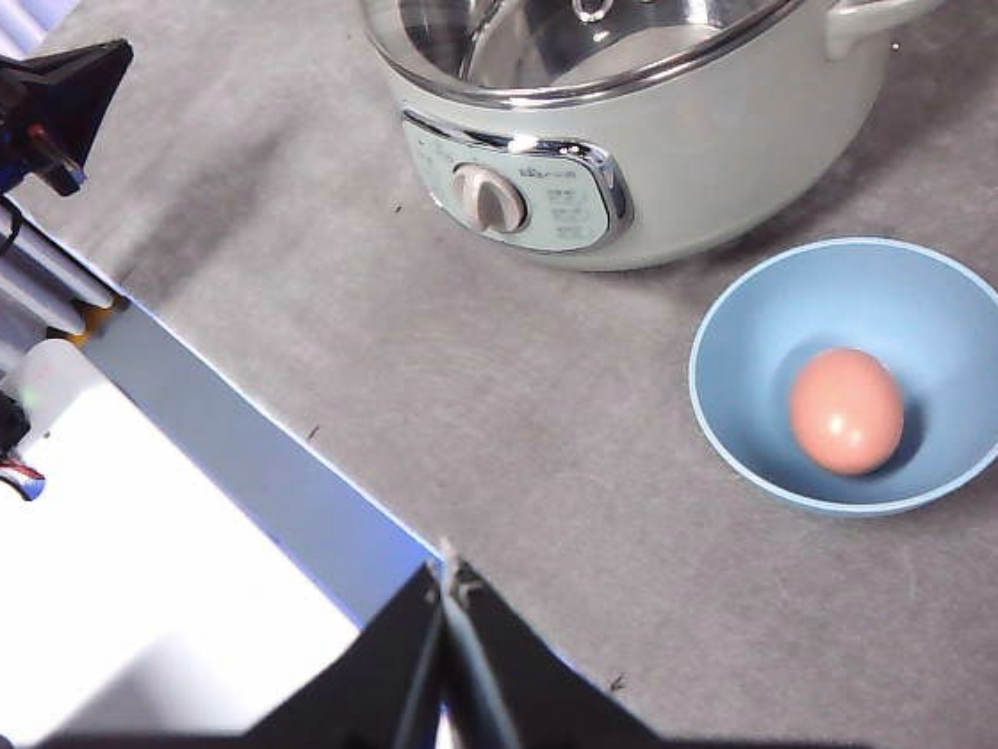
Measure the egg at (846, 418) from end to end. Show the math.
Actual size ≈ 5.3 cm
Edge pixels: (846, 348), (846, 473)
Size in the image = 473 - 348 = 125 px
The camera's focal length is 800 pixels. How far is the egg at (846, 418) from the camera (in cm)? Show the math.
Depth = focal length * actual size / size in the image = 800 * 5.3 / 125 = 33.9 cm
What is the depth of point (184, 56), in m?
0.67
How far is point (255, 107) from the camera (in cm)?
60.5
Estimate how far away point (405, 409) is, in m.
0.45
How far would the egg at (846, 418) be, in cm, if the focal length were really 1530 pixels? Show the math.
Depth = focal length * actual size / size in the image = 1530 * 5.3 / 125 = 64.9 cm
